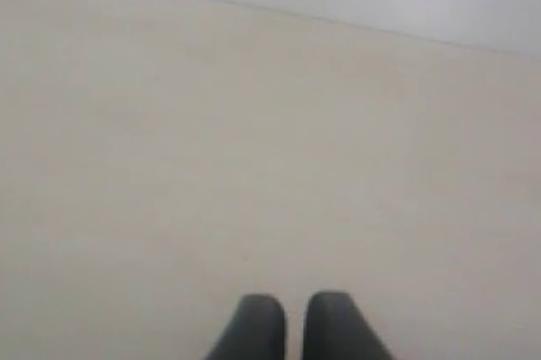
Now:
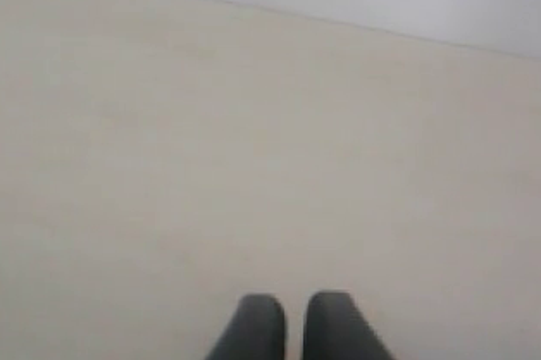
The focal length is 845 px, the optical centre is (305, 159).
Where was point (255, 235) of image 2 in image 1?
[255, 235]
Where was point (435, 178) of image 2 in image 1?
[435, 178]
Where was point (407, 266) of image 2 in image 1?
[407, 266]
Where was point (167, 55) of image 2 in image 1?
[168, 57]
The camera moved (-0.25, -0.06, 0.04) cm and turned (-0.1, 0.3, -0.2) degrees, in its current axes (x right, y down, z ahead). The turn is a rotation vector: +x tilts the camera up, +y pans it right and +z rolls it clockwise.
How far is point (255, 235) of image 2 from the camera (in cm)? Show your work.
In image 1: (255, 235)
Lens distortion: small
Without the rotation = (255, 235) rotated by (0.1, -0.3, 0.2) degrees = (250, 233)
Parallax in x = 250 - 255 = -5 px, too small to triangulate
Estimated depth ≈ 45.4 cm
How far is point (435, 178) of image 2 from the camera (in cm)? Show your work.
In image 1: (435, 178)
Lens distortion: small
Without the rotation = (435, 178) rotated by (0.1, -0.3, 0.2) degrees = (430, 177)
Parallax in x = 430 - 435 = -5 px, too small to triangulate
Estimated depth ≈ 54.7 cm
